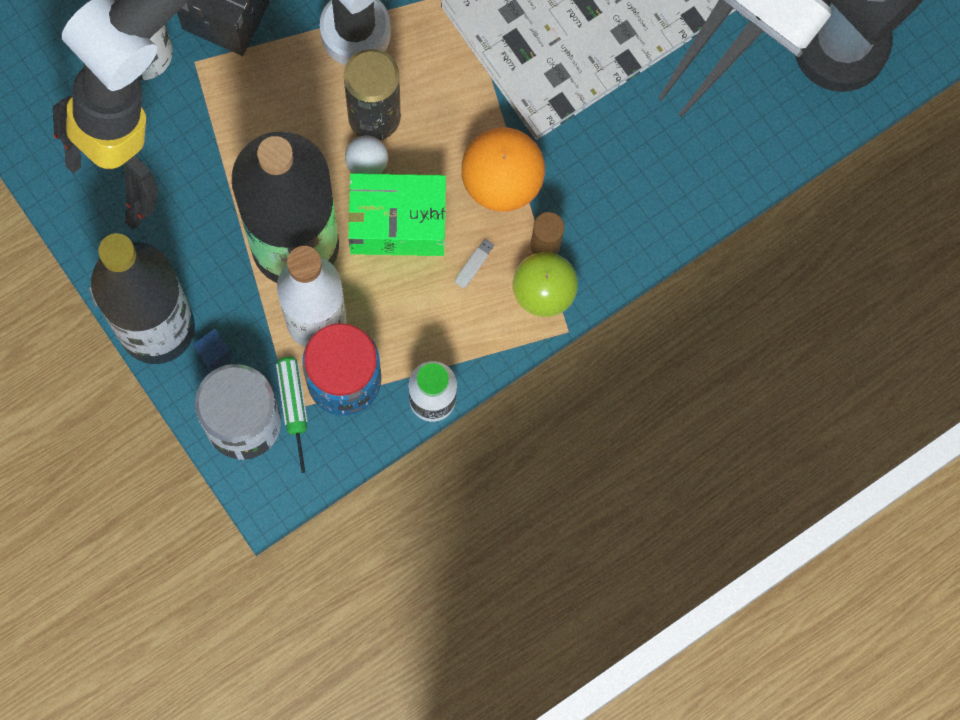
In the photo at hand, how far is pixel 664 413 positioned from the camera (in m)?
2.901

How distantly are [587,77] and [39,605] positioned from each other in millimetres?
1019

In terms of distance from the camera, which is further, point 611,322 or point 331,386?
point 611,322

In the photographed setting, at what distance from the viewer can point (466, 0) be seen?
232.7 cm

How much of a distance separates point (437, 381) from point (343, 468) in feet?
0.495

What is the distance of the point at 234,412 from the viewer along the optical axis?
2.141m

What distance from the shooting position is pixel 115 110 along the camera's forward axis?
77.27 inches

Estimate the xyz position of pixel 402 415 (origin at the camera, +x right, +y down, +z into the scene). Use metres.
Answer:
(-0.076, 0.054, 2.256)

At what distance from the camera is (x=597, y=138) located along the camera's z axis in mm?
2318

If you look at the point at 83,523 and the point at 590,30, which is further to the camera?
the point at 83,523

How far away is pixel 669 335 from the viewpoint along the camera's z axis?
2.921m

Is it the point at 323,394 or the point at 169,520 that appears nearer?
the point at 323,394

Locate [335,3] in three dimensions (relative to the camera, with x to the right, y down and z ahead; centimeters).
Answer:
(-13.9, -34.2, 220.9)

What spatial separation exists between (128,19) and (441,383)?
0.482 meters

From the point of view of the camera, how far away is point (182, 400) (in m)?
2.254

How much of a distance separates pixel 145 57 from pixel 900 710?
1397mm

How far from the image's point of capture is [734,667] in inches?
111.74

